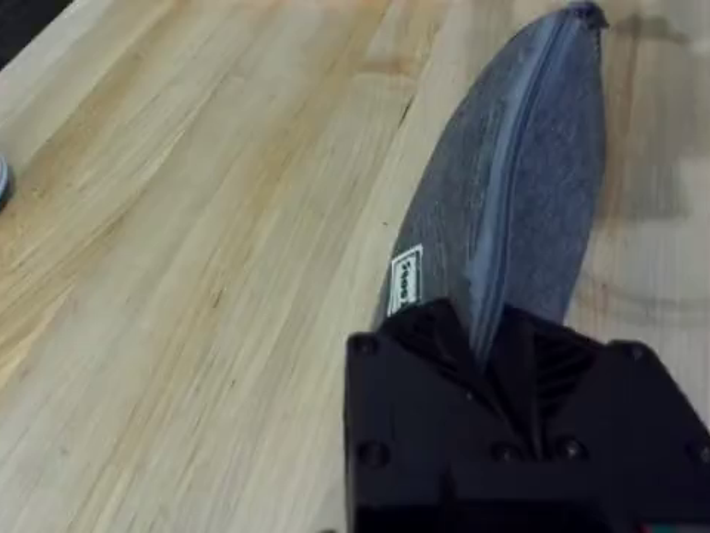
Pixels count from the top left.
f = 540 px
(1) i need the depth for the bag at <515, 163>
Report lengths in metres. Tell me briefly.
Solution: Close to 0.206 m.
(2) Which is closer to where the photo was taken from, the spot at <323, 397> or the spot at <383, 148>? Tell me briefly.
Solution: Should be the spot at <323, 397>.
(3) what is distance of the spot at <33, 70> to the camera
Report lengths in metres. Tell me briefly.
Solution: Maybe 0.408 m.
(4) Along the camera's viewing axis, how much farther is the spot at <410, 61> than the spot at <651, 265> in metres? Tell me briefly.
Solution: I'd say 0.102 m.
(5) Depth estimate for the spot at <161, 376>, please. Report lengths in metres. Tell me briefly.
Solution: It's about 0.263 m away.
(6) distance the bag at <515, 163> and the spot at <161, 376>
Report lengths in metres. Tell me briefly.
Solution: It comes to 0.191 m.
